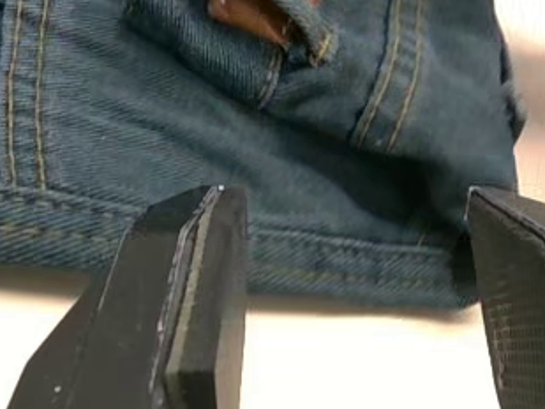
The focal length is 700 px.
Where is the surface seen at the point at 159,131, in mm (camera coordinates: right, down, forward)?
(-26, -17, 159)

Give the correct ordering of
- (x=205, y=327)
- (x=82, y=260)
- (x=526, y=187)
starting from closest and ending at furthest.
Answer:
(x=205, y=327), (x=82, y=260), (x=526, y=187)

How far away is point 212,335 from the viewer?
0.07 meters

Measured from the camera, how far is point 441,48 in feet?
0.67

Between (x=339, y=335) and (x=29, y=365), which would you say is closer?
(x=29, y=365)

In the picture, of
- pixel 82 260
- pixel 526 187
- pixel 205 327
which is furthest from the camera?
pixel 526 187

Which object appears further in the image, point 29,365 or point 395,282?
point 395,282

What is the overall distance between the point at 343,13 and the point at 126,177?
3.28 inches

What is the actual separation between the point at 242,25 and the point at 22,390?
12.2cm

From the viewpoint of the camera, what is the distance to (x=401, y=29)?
199mm

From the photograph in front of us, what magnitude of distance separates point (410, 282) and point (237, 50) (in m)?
0.07

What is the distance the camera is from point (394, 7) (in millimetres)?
203

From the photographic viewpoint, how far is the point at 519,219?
0.263ft

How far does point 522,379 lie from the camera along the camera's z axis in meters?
0.08

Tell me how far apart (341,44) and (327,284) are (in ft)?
0.21

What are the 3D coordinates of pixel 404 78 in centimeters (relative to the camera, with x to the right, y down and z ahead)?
(3.6, -3.5, 18.8)

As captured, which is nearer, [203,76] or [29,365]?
[29,365]

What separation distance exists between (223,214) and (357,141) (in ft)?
0.34

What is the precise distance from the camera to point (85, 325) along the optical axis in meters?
0.07

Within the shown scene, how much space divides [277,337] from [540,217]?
85 mm

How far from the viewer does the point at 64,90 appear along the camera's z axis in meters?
0.15

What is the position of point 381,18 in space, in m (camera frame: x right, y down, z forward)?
(0.032, -0.054, 0.199)

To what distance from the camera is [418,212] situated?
186mm
